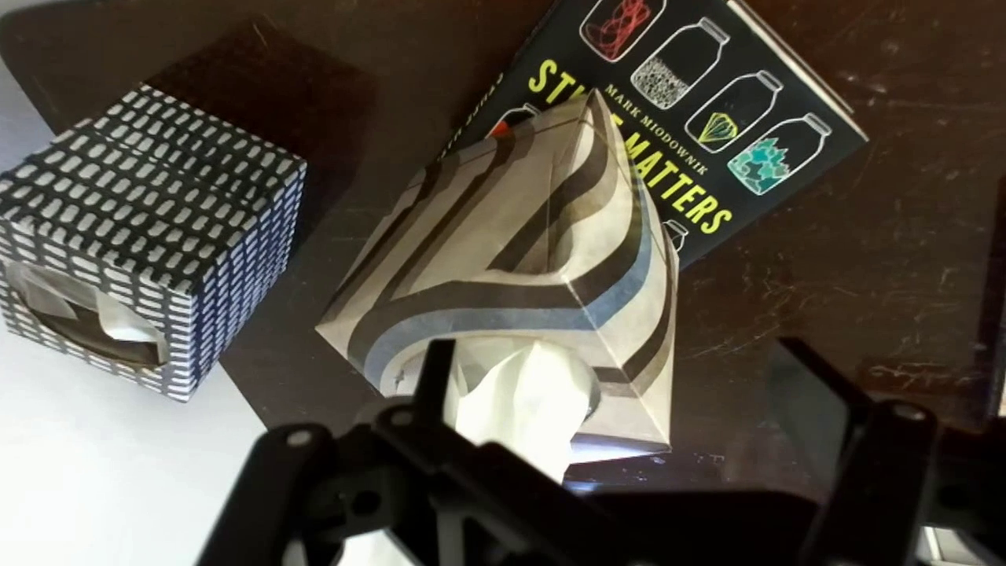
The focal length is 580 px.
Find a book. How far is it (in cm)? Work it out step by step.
Position in the image: (735, 123)
Opposite edges: (524, 44), (809, 182)
Apparent span = √((809 − 524)² + (182 − 44)²) = 317 px
Actual span ≈ 15.3 cm
Depth = focal length × actual span ÷ apparent span = 580 × 15.3 ÷ 317 = 28.0 cm
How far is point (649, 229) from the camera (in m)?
0.252
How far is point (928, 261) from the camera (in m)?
0.330
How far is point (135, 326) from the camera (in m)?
0.311
